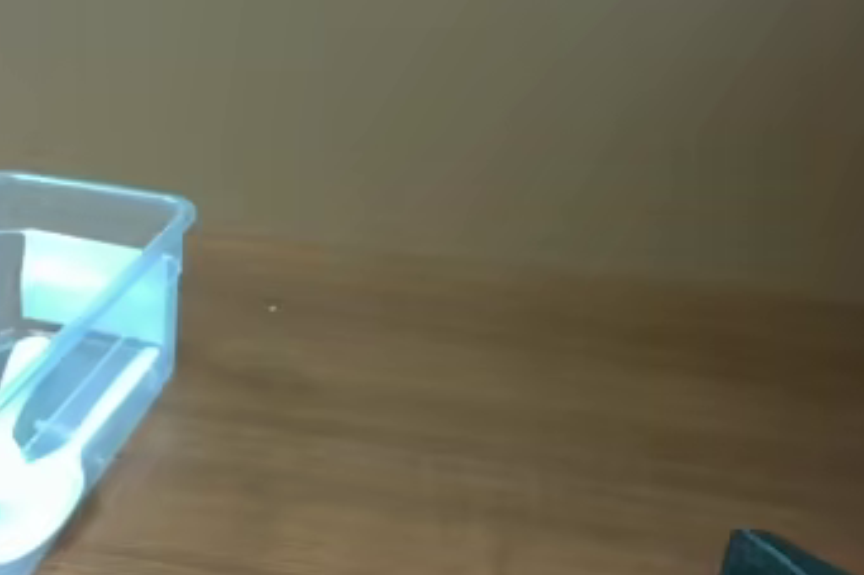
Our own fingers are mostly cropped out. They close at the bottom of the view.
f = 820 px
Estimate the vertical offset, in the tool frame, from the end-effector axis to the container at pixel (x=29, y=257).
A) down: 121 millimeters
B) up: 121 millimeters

A) down: 121 millimeters

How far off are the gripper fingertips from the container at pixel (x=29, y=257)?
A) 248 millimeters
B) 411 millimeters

B) 411 millimeters

